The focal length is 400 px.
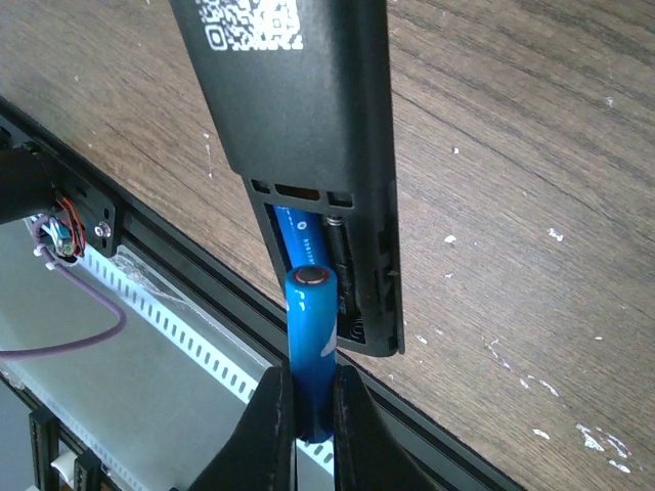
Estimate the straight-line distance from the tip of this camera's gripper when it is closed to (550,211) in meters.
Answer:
0.158

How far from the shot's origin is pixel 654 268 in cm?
18.5

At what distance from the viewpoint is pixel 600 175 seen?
18.2 centimetres

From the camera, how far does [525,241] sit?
0.682 ft

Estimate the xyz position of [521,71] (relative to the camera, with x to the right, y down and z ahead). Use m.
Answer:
(0.090, -0.080, 0.181)

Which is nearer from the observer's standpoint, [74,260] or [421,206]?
[421,206]

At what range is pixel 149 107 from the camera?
11.72 inches

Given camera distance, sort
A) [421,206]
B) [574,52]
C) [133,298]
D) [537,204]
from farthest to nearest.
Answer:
[133,298] → [421,206] → [537,204] → [574,52]

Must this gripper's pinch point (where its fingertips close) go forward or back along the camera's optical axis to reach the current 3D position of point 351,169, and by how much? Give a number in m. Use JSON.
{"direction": "back", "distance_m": 0.021}

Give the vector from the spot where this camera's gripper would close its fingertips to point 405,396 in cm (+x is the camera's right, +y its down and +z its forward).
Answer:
(5.6, 7.4, 19.0)

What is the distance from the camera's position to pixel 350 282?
104mm

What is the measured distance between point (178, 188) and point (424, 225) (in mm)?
196

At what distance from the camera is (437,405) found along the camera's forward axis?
275mm

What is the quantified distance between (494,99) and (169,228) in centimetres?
26.6

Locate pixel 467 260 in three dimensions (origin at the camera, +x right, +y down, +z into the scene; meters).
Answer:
(0.080, 0.008, 0.226)

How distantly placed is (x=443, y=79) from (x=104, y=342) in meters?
0.463

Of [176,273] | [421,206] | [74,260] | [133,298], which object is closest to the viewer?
[421,206]

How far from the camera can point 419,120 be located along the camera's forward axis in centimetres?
21.0

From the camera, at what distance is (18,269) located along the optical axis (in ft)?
1.666

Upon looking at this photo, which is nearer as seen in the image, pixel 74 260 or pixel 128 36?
pixel 128 36

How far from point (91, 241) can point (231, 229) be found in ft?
0.582

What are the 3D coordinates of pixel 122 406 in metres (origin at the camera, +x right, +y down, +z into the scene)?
(-0.263, 0.209, 0.513)

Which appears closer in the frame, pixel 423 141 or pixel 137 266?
pixel 423 141

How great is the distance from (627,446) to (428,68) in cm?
23.5

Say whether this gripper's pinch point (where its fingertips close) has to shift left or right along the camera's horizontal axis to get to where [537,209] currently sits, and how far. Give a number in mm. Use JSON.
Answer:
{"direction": "right", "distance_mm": 105}

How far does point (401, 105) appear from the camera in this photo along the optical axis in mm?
212

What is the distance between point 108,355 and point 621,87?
0.531 meters
